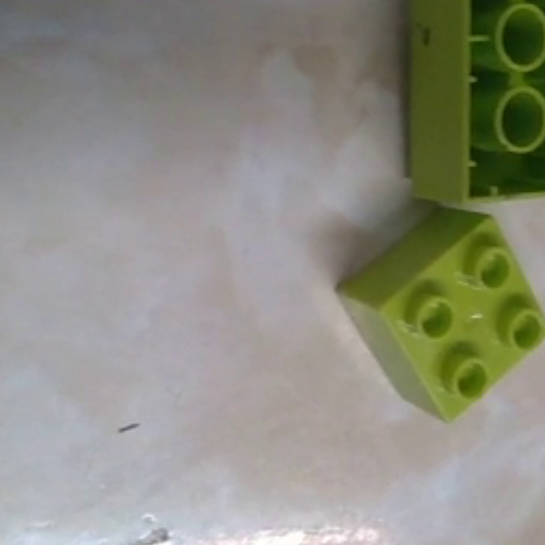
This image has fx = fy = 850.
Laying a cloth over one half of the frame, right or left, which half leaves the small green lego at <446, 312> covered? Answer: right
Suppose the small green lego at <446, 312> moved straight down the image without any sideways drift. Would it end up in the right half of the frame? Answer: yes
